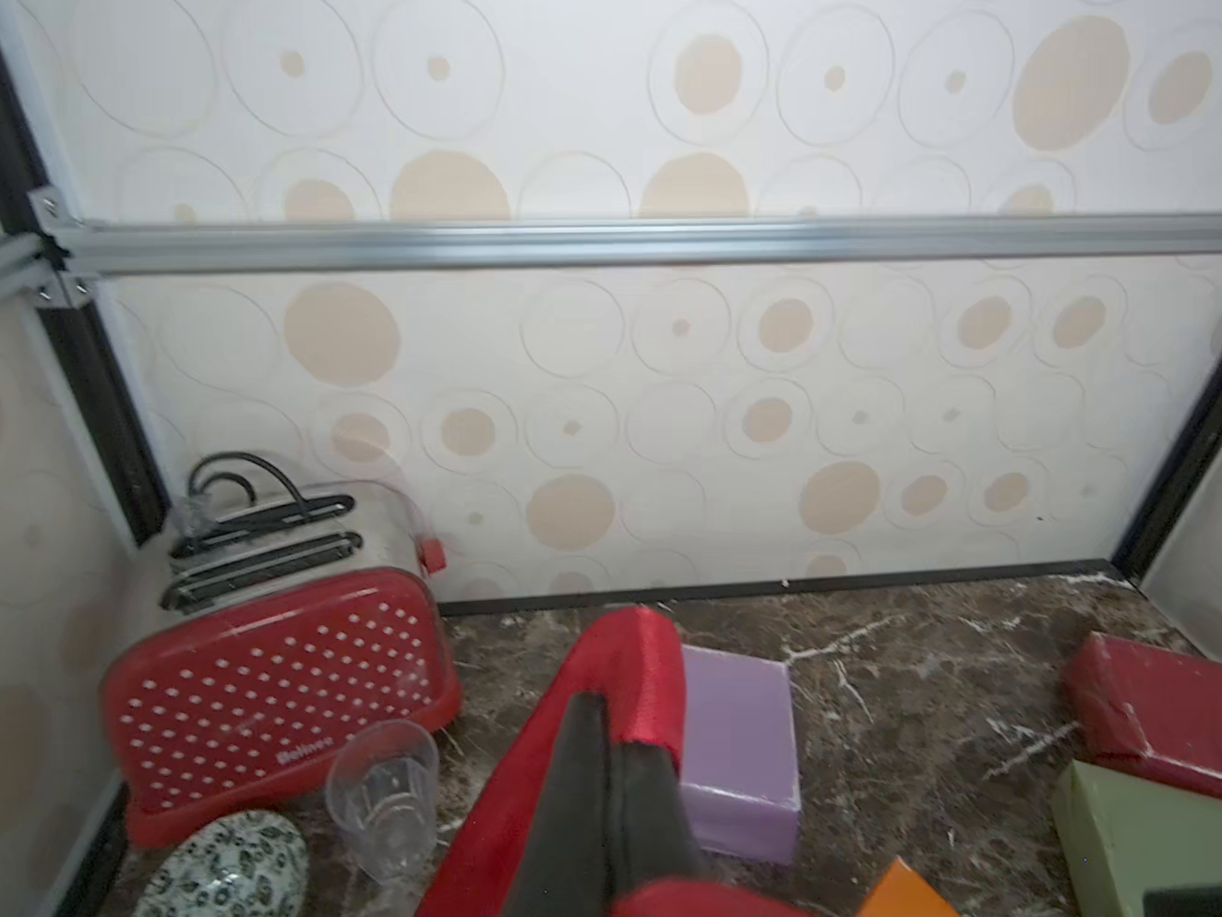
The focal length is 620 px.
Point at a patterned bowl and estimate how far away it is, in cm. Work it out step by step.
Location: (228, 881)
Edge pixels: (158, 869), (307, 869)
Size in the image = 307 - 158 = 149 px
Real size: about 10.8 cm
Depth = focal length * real size / size in the image = 620 * 10.8 / 149 = 44.9 cm
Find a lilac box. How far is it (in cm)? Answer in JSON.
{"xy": [738, 754], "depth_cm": 51.9}
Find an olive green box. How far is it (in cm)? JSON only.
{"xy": [1151, 835], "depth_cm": 48.9}
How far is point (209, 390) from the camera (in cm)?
60.7
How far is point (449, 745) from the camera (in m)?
0.59
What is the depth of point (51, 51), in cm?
46.6
